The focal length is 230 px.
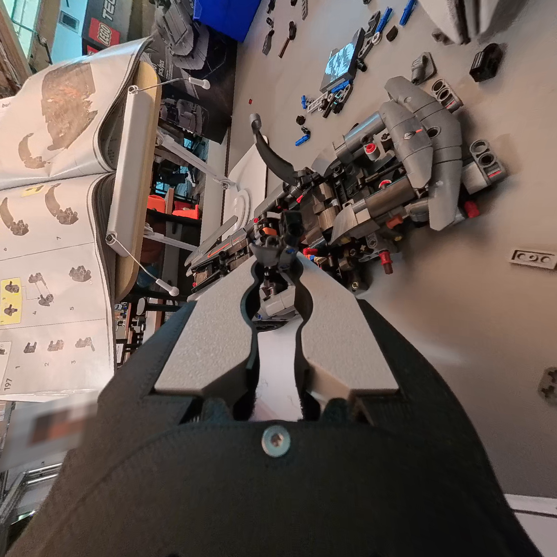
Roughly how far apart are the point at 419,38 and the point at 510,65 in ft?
0.262

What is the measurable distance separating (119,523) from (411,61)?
0.275 meters

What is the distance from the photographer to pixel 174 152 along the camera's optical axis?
359 millimetres

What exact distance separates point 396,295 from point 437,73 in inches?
6.04

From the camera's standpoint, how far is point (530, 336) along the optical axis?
0.110 metres

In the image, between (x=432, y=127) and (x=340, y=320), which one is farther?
(x=432, y=127)

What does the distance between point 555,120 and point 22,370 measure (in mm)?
486

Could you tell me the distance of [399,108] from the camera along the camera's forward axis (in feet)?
0.454

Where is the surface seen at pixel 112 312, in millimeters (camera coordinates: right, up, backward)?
(-184, -38, -259)

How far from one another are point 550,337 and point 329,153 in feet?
0.518

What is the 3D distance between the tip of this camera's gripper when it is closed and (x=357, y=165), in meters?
0.094

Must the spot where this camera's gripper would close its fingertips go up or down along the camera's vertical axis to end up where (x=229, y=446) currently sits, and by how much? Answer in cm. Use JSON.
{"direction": "down", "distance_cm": 5.0}

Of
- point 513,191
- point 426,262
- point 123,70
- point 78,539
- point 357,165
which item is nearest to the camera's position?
point 78,539

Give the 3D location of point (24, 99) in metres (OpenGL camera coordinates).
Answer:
(-0.363, 0.256, -0.334)

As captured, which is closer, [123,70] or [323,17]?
[323,17]

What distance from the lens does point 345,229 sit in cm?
14.7

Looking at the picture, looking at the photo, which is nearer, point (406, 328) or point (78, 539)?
point (78, 539)

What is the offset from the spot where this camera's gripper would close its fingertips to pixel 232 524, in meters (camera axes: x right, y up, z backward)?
(-0.008, -0.056, 0.113)

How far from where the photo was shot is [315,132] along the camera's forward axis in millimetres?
264

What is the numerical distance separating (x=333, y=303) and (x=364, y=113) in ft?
0.662

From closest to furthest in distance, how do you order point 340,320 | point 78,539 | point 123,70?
point 78,539
point 340,320
point 123,70

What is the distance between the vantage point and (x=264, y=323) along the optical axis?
253 mm

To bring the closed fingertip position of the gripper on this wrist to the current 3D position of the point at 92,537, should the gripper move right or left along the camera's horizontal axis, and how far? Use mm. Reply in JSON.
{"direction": "left", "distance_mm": 30}

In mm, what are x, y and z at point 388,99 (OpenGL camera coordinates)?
(89, 145, -189)

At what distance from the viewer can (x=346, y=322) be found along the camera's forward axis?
84mm

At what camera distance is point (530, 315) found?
0.111m

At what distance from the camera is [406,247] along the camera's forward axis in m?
0.164
